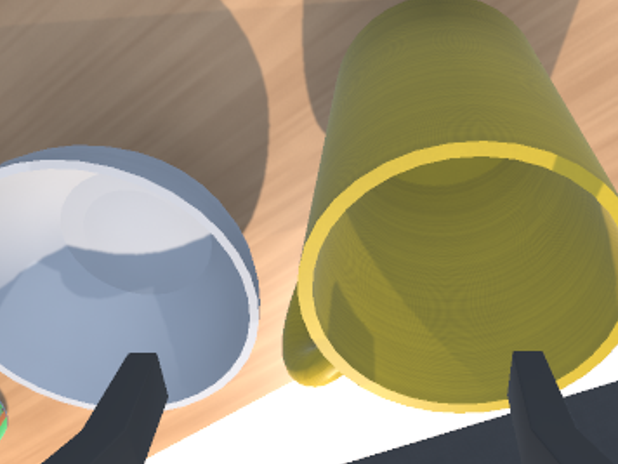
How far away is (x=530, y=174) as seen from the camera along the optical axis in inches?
7.69

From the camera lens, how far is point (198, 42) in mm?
211

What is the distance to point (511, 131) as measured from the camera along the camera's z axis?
11.2 centimetres

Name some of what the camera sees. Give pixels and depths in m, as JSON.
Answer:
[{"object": "mug", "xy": [455, 226], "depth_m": 0.204}, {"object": "bowl", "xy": [96, 273], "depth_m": 0.266}]

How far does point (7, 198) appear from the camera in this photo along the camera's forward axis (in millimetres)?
231

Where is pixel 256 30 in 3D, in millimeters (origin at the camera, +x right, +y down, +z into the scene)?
(-17, -65, 207)

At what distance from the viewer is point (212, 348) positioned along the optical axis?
0.825 ft

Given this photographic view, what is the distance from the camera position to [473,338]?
0.532ft

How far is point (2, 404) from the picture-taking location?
1.038 ft

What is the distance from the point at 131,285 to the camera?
0.878 ft
